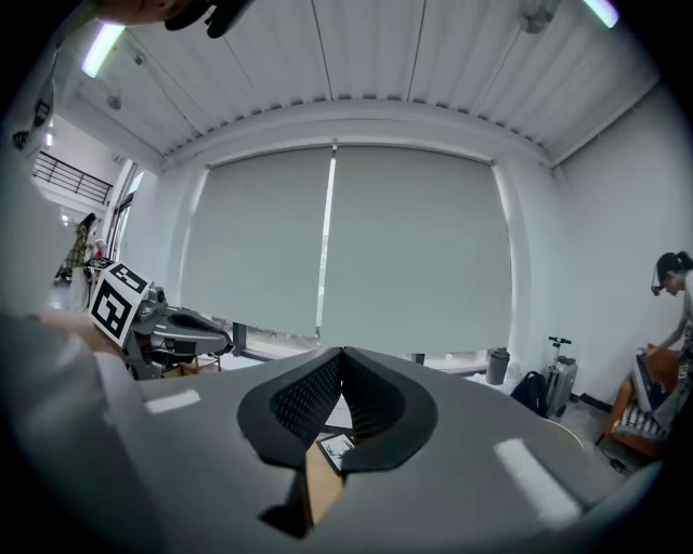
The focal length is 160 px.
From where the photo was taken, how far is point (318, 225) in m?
1.338

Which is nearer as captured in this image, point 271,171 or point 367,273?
point 367,273

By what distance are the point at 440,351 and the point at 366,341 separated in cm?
61.4

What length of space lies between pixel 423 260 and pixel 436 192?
65.7 cm

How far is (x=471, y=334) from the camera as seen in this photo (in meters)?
1.131

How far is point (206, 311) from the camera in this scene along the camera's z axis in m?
1.359

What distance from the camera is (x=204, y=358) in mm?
1075

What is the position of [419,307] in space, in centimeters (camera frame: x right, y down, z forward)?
(56.8, 29.1, 120.0)

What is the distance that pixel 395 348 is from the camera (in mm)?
1179

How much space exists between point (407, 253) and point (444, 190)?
721 mm

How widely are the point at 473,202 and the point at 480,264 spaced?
589mm

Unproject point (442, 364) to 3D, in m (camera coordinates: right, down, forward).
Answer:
(0.906, 0.890, 1.301)

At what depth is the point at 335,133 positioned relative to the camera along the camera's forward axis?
4.226 ft

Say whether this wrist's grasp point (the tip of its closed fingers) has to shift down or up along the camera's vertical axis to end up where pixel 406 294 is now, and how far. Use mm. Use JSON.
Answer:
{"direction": "down", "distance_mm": 135}

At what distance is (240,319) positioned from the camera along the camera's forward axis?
1.312 m

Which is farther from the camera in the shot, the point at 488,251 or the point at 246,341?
the point at 246,341

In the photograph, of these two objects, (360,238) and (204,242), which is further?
(204,242)

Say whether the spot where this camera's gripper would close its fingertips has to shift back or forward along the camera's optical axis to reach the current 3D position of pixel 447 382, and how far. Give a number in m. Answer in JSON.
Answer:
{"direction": "back", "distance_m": 0.041}

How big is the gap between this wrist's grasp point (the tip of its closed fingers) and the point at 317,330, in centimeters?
125.2

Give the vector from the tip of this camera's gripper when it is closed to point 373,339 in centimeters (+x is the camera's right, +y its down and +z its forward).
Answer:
(21.0, 48.0, 109.9)

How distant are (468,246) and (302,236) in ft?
4.682

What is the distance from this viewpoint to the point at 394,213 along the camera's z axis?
129.5cm

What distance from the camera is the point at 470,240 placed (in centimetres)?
121.6

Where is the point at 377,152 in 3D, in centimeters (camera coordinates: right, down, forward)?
(29.5, -115.3, 137.1)

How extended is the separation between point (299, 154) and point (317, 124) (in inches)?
13.68
